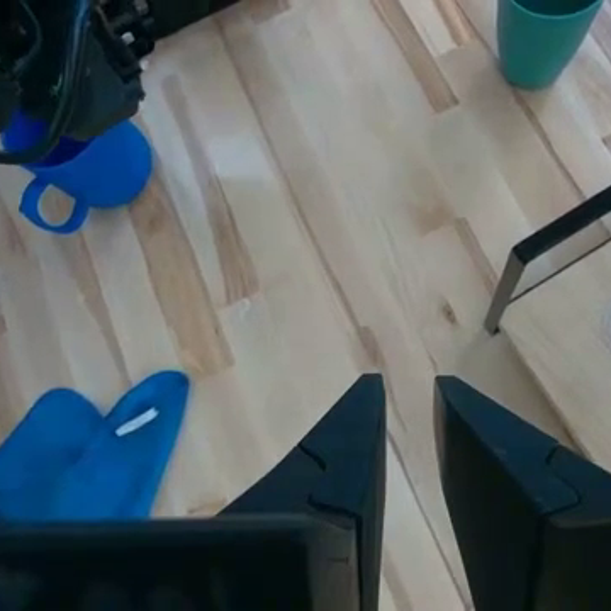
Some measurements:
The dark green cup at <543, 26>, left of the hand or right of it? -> Right
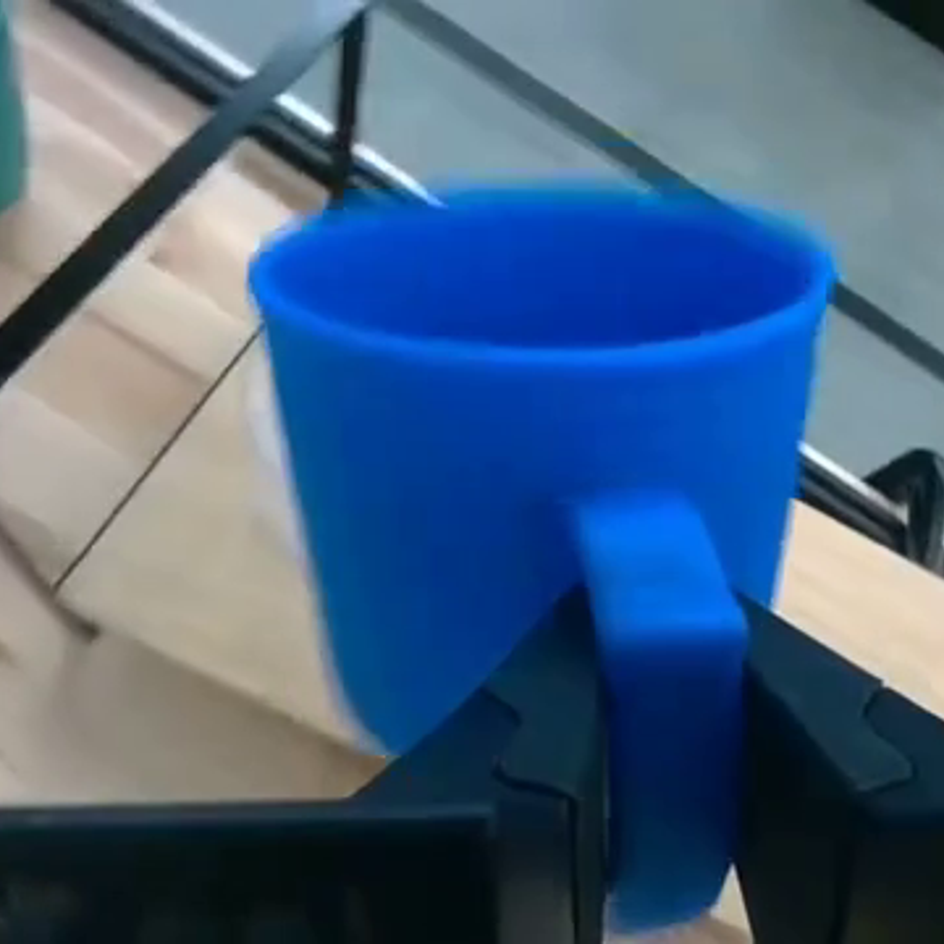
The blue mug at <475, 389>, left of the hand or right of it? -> Left
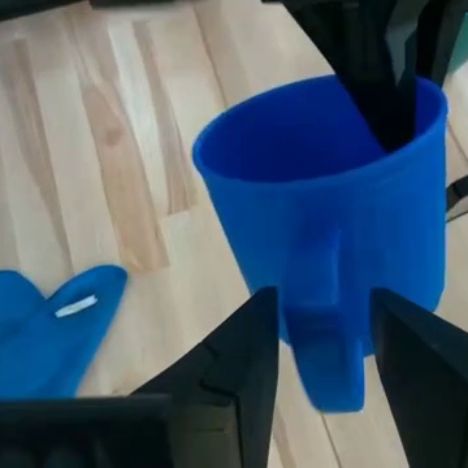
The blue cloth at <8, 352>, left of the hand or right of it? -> Left
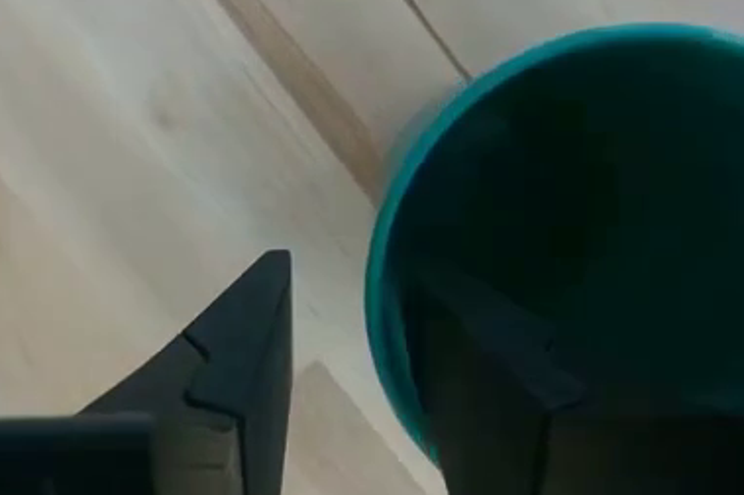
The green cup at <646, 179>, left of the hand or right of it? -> Right
